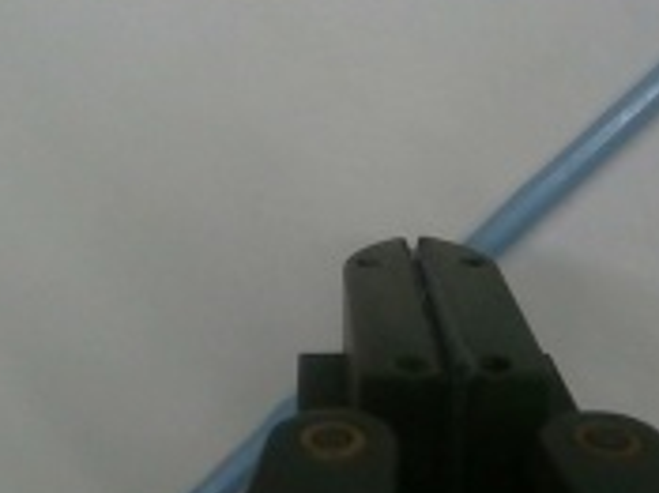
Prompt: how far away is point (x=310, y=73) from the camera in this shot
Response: I'd say 12.4 cm.

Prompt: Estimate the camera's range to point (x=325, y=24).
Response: Depth: 12.5 cm.

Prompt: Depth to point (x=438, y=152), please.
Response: 11.6 cm from the camera.

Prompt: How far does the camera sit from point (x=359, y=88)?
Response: Somewhere near 12.2 cm.

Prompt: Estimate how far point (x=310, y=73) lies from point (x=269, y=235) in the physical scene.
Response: My estimate is 2.5 cm.

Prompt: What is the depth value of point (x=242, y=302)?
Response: The depth is 12.1 cm.

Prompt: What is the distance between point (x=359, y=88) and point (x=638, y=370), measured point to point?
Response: About 5.5 cm.

